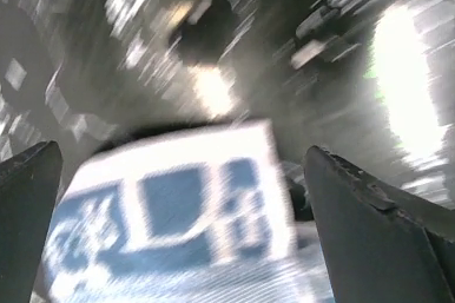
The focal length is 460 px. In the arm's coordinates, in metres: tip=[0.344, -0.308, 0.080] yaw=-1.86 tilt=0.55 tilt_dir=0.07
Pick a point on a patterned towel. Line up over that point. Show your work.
Patterned towel: pixel (183, 268)
Going straight down, the gripper lands at: (214, 90)
Offset right in the picture ≈ -0.005 m
Offset up in the picture ≈ -0.070 m
Picture right, in the arm's axes = (cos(yaw), sin(yaw)) = (cos(-1.86), sin(-1.86)) = (-0.285, -0.958)
Picture up, in the arm's axes = (-sin(yaw), cos(yaw)) = (0.958, -0.285)
Move = offset right × picture right + offset up × picture up = -0.005 × (-0.285, -0.958) + (-0.070) × (0.958, -0.285) = (-0.066, 0.025) m
Target = tip + move = (0.344, -0.308) + (-0.066, 0.025) = (0.278, -0.283) m
Distance to move = √((-0.066)² + 0.025²) = 0.071 m
Lined up to begin with (within 0.02 m)? 0.071 ≥ 0.02, so no
